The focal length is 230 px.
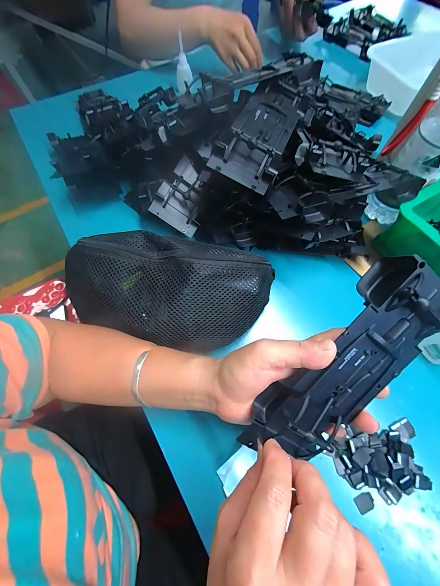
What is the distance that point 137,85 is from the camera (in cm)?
58.8

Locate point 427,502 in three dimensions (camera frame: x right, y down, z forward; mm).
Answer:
(209, 213, 223)

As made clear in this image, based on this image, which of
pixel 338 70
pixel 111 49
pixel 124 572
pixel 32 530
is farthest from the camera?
pixel 111 49

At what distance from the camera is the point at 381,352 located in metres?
0.175

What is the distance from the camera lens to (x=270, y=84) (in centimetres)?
30.2

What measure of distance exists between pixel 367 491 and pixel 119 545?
0.994 feet

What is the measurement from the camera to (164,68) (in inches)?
22.64

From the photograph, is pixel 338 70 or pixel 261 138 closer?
pixel 261 138

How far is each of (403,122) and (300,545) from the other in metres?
0.496

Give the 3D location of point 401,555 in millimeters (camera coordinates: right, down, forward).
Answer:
(169, 246, 205)

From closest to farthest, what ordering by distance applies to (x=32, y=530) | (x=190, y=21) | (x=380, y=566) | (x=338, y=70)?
(x=380, y=566)
(x=32, y=530)
(x=190, y=21)
(x=338, y=70)

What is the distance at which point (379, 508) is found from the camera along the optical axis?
221 mm

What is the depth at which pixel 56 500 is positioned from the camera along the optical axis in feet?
0.605

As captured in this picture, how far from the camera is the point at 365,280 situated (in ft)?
0.585

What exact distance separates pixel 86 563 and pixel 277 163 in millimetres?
432

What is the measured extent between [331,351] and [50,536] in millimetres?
250

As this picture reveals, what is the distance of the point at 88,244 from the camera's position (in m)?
0.273

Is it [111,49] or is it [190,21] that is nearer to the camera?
[190,21]

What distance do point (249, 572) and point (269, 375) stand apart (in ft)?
0.325

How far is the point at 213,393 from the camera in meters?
0.192

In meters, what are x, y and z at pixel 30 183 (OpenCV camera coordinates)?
(-1.205, -0.695, 1.476)

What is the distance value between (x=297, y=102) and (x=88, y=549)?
1.747 feet
